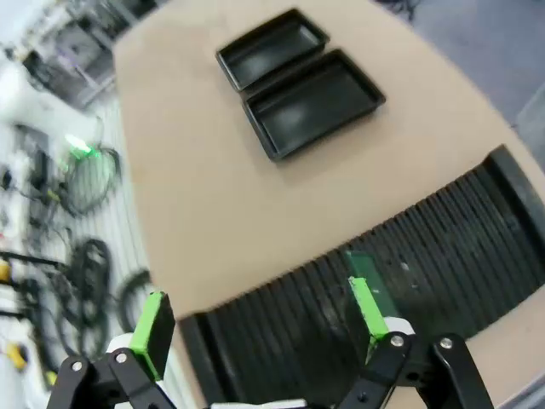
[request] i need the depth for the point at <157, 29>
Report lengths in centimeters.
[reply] 71.9 cm
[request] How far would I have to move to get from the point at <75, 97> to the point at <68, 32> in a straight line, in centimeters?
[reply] 69.1 cm
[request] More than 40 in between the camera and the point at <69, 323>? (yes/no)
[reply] No
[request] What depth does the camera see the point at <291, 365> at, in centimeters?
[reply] 33.6 cm
